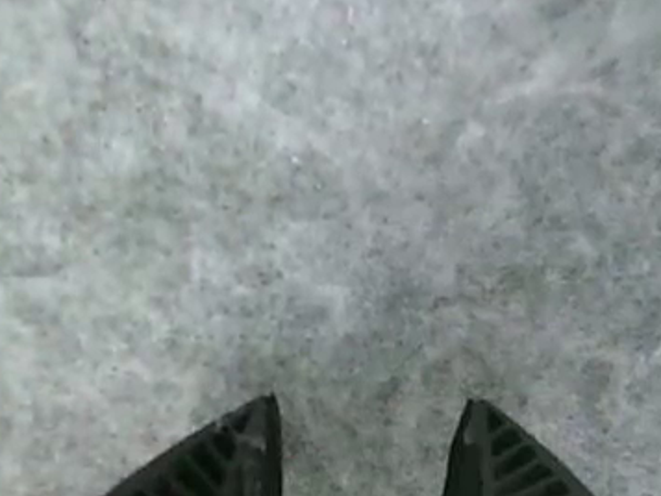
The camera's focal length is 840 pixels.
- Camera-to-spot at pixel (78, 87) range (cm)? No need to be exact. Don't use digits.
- twelve centimetres
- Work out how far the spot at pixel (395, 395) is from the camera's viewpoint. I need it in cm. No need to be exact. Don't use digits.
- thirteen centimetres
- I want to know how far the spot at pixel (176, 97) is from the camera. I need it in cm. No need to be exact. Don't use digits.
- thirteen centimetres
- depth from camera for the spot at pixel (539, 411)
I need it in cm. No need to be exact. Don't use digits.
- fourteen centimetres
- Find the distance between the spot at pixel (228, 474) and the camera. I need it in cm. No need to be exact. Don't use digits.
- ten centimetres
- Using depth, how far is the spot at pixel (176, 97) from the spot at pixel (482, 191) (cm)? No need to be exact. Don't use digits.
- five centimetres
